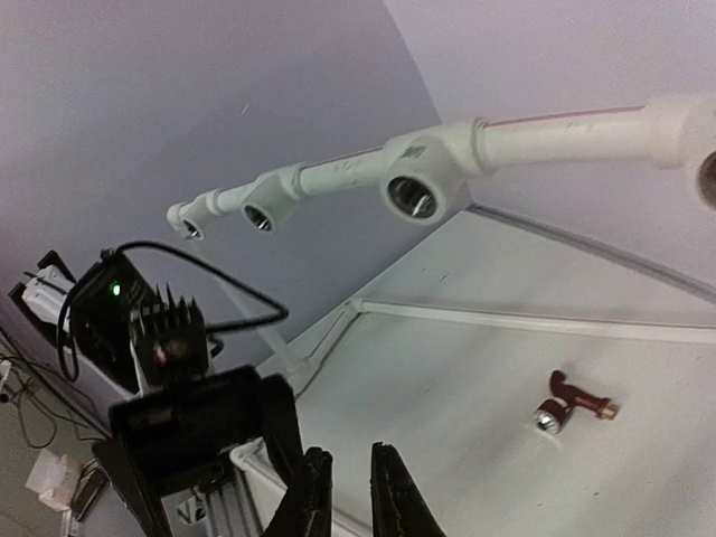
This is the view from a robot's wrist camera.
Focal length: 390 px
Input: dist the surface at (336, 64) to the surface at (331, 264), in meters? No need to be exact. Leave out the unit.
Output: 0.43
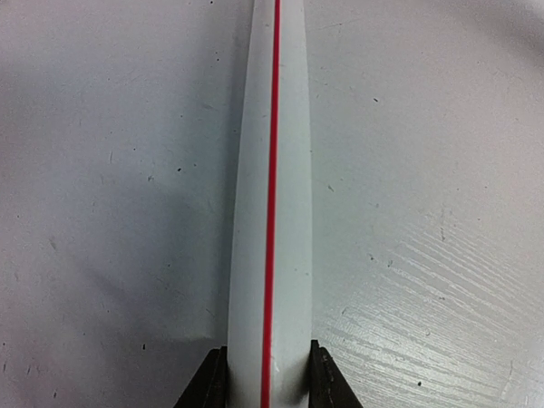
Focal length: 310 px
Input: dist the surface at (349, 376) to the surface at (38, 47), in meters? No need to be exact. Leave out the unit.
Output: 0.28
